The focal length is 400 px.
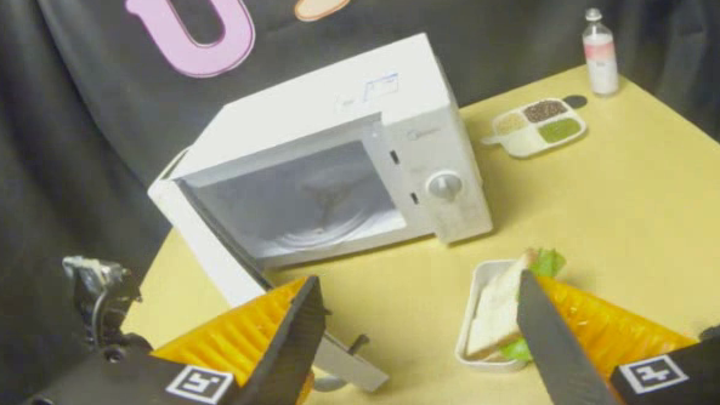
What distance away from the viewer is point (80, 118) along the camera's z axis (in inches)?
34.20

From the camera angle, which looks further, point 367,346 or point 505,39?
point 505,39

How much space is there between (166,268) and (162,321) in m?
0.176

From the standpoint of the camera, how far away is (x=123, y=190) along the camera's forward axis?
3.333ft

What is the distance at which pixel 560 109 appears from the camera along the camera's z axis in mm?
664

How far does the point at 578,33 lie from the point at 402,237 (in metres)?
0.633

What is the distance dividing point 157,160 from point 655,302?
111.8 cm

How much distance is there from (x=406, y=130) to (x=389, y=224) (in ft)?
0.687

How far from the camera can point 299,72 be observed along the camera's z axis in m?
0.787

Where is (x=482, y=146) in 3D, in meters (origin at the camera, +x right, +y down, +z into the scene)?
(0.231, -0.117, 0.704)

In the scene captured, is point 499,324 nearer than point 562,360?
No

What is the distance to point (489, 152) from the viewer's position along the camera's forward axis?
2.247ft

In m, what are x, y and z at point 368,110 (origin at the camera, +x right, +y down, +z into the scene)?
(0.009, -0.122, 0.448)

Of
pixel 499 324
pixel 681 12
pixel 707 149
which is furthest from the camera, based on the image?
pixel 681 12

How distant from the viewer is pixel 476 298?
0.445 m

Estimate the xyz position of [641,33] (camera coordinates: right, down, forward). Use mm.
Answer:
(671, -426, 666)

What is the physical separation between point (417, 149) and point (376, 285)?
24.9 centimetres

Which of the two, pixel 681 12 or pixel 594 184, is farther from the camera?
pixel 681 12

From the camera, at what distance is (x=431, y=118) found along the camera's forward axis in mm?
409

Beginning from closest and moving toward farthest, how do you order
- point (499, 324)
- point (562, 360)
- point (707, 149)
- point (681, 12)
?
point (562, 360) → point (499, 324) → point (707, 149) → point (681, 12)

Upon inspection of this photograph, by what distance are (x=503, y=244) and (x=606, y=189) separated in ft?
0.596

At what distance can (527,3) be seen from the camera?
651mm

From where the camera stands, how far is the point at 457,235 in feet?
1.789
